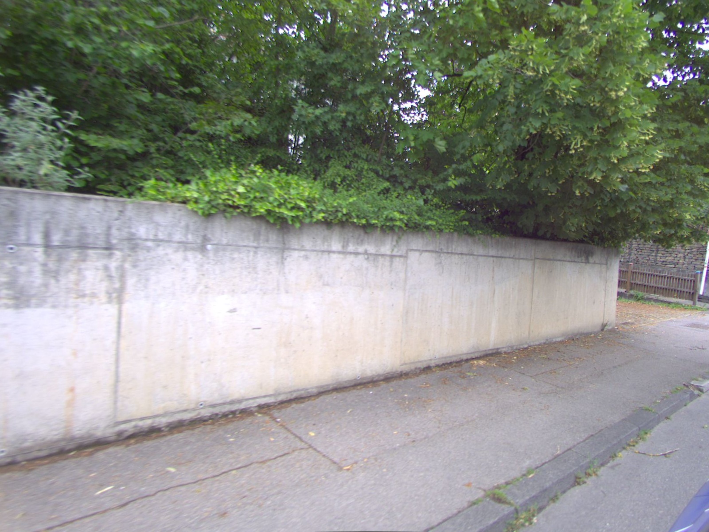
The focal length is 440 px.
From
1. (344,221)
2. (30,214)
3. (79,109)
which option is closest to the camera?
(30,214)

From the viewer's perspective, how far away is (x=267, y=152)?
6.16 meters

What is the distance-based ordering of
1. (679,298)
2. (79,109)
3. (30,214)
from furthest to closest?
(679,298), (79,109), (30,214)

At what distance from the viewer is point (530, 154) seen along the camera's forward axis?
13.2 ft

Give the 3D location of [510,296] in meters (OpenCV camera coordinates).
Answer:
(2.16, 0.41, 6.00)

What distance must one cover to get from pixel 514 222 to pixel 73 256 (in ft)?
18.8

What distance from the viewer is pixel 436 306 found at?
5015mm

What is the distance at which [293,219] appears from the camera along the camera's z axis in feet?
12.3

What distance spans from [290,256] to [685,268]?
55.8ft

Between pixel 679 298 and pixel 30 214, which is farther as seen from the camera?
pixel 679 298

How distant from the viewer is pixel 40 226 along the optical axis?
2700 mm

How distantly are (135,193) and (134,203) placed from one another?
0.14 meters

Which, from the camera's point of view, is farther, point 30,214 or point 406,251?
point 406,251

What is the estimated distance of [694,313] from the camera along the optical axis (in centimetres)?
1172

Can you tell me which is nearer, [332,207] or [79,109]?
[79,109]

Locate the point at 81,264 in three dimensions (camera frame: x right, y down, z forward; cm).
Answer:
(-172, -1, 284)

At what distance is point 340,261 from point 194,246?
1.35 meters

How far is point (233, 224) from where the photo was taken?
346 centimetres

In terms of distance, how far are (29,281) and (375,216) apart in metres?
2.76

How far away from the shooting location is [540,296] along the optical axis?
653 cm

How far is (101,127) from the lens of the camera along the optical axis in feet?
14.6

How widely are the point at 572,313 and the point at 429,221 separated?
3.94m

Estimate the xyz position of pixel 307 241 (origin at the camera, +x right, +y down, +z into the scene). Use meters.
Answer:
(-0.41, -0.20, 3.88)
